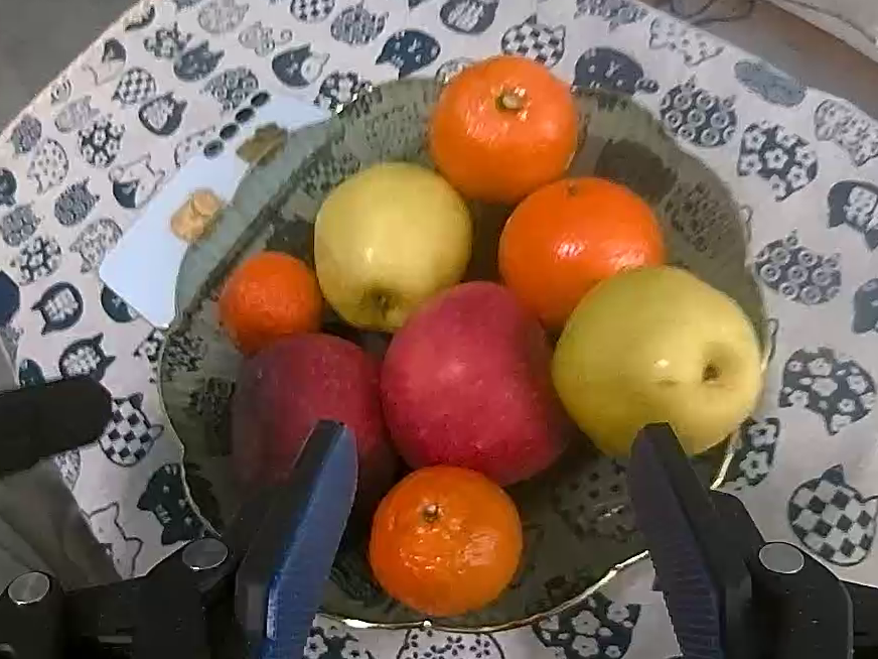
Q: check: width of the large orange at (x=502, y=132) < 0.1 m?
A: Yep.
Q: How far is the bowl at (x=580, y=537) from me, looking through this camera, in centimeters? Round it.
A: 22 cm.
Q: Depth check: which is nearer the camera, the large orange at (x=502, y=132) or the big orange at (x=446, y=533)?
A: The big orange.
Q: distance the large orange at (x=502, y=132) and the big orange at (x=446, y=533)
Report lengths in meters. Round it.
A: 0.15 m.
